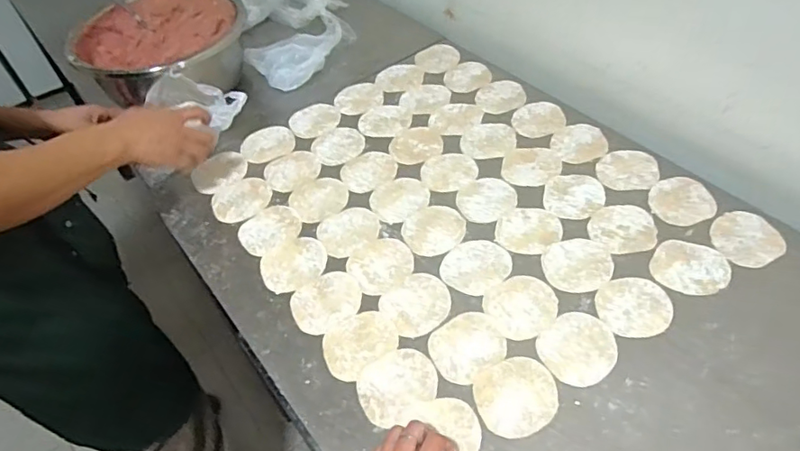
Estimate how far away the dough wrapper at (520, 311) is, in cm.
63.4
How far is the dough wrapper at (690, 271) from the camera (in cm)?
64.7
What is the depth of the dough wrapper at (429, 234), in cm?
72.5
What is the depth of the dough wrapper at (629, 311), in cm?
62.1
